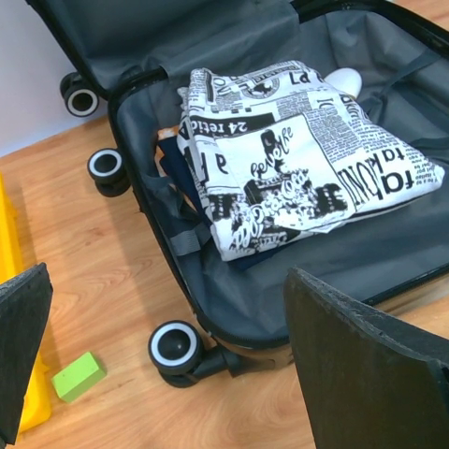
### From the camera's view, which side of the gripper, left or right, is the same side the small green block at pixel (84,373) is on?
left

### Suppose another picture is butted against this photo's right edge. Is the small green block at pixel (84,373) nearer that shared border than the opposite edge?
no

